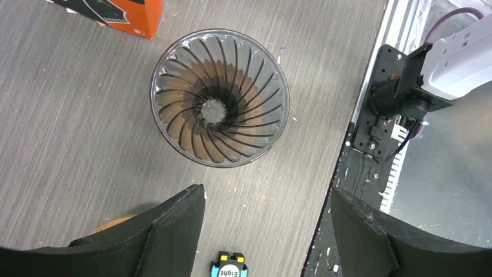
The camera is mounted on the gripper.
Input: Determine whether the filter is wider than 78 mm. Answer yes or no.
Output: Yes
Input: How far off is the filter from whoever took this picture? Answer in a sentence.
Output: That's 288 mm.
